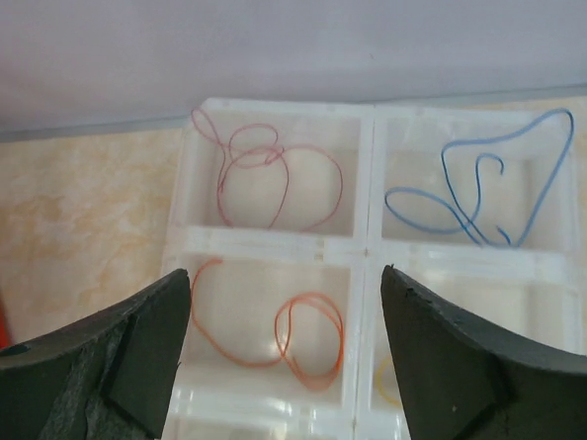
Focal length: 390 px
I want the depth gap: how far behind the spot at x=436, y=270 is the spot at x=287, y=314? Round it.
How much farther the spot at x=287, y=314 is than the spot at x=436, y=270 from the camera: 7 centimeters.
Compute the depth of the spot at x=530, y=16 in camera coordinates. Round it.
The image puts the spot at x=530, y=16 at a depth of 30 centimeters.
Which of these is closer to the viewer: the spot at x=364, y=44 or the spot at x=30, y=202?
Of the two, the spot at x=364, y=44 and the spot at x=30, y=202, the one nearest the camera is the spot at x=364, y=44.
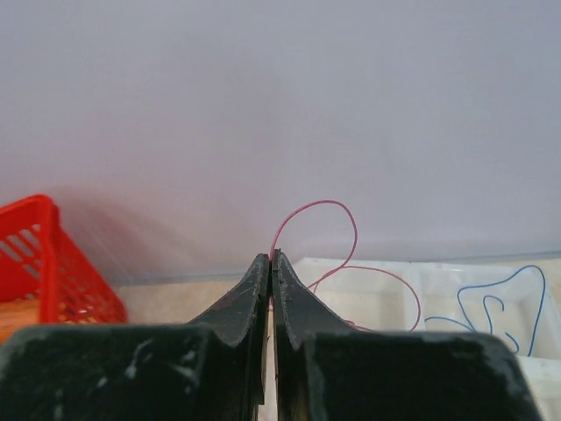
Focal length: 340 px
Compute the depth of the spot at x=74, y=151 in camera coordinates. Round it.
The image puts the spot at x=74, y=151 at a depth of 38 centimeters.
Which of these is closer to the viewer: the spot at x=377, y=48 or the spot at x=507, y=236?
Of the two, the spot at x=377, y=48 and the spot at x=507, y=236, the one nearest the camera is the spot at x=377, y=48.
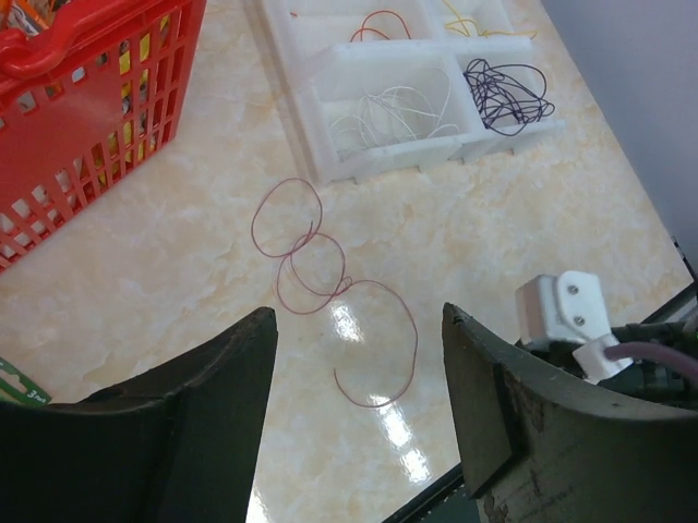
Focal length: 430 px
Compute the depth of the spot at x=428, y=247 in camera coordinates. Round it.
The image puts the spot at x=428, y=247 at a depth of 51 centimeters.
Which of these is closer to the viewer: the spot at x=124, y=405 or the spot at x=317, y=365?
Of the two, the spot at x=124, y=405 and the spot at x=317, y=365, the one nearest the camera is the spot at x=124, y=405.
